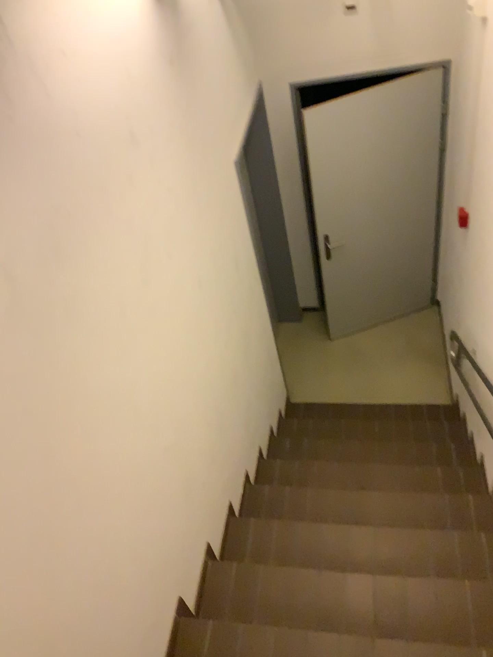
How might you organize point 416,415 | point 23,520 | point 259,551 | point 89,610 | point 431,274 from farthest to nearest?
point 431,274
point 416,415
point 259,551
point 89,610
point 23,520

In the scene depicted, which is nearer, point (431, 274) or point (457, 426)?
point (457, 426)

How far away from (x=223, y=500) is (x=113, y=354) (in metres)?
1.19

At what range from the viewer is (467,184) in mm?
3195

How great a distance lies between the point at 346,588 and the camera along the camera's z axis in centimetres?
207

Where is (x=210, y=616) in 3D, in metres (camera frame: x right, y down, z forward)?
(-0.12, 1.06, 1.96)

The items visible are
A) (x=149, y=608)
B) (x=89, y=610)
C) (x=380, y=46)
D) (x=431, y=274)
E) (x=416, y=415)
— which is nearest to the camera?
(x=89, y=610)

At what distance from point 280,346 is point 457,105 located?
2.29m

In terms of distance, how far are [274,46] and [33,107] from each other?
8.68ft

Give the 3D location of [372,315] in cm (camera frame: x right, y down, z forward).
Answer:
(106, -5, 453)

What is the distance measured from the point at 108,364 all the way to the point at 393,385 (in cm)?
320

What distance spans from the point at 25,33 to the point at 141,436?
3.43ft

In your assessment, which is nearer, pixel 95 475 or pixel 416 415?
pixel 95 475

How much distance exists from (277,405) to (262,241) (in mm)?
1386

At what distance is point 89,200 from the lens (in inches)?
53.4

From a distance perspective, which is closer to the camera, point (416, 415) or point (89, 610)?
point (89, 610)

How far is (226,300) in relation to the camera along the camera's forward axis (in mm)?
2475

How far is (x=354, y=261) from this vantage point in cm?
410

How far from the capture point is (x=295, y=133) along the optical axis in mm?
3756

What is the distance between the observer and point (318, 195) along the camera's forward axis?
369 cm

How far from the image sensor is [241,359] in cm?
269

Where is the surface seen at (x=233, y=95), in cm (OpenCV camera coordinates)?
(-6, -116, 279)

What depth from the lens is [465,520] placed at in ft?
8.07
